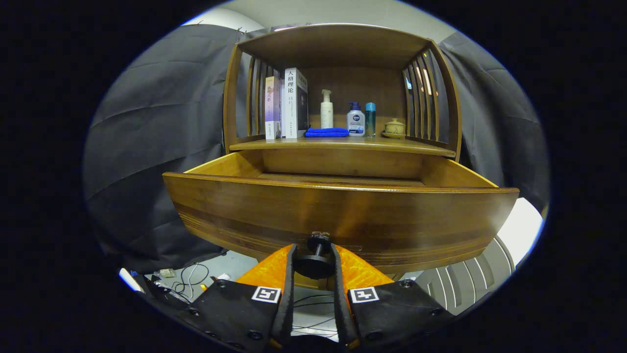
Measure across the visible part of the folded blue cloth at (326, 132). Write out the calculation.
Actual size ≈ 13.9 cm
Edge pixels: (305, 132), (349, 132)
Size in the image = 349 - 305 = 44 px
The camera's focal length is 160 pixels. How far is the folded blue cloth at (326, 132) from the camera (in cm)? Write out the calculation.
Depth = focal length · actual size / size in the image = 160 · 13.9 / 44 = 50.5 cm
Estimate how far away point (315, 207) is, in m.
0.140
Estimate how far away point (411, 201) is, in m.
0.124
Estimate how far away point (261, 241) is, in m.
0.174
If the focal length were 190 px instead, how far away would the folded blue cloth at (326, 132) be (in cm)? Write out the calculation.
Depth = focal length · actual size / size in the image = 190 · 13.9 / 44 = 60.0 cm
